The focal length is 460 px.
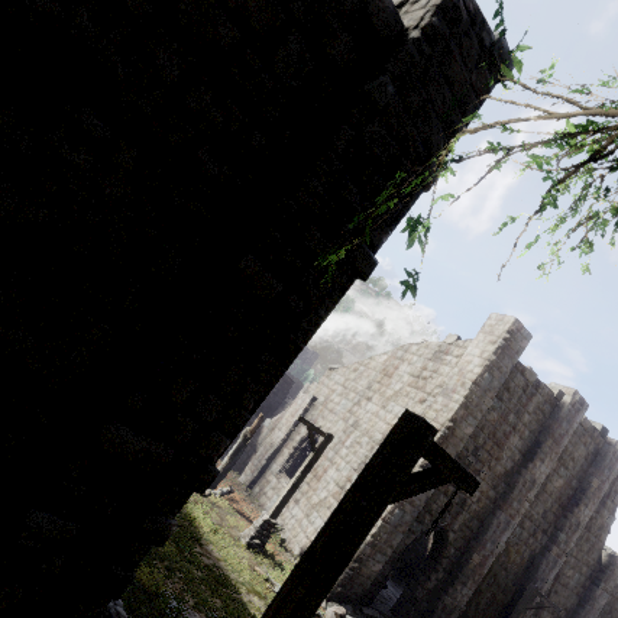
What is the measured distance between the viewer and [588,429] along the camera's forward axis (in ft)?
65.4

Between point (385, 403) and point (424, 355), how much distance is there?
2.75 m

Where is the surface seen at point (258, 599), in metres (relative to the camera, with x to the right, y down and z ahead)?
(-1.36, 7.99, 12.04)

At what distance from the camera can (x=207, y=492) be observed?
17556 mm

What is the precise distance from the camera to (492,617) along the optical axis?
18.9 meters

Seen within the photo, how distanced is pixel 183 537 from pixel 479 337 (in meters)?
12.6

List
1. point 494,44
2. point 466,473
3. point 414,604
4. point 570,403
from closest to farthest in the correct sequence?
point 466,473
point 494,44
point 414,604
point 570,403

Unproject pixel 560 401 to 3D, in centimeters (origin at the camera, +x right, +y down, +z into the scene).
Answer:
(1080, 410, 1894)

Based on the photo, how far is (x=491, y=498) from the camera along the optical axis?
1812cm

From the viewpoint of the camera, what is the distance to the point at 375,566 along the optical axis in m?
15.7

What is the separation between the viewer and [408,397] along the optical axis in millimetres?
19302

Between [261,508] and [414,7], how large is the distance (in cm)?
2139

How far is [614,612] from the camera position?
74.2 ft

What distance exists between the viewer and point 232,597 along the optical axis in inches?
447

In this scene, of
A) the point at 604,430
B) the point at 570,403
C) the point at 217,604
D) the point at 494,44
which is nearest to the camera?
the point at 494,44

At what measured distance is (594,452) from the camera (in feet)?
66.6

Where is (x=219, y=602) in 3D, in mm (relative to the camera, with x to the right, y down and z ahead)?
(-2139, 7144, 10702)

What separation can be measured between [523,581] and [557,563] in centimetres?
187

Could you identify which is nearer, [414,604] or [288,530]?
[414,604]

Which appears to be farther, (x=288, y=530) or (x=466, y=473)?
(x=288, y=530)

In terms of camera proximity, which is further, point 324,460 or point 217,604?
point 324,460

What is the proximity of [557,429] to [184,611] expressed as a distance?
16.0m

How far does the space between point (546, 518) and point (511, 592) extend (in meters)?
3.62
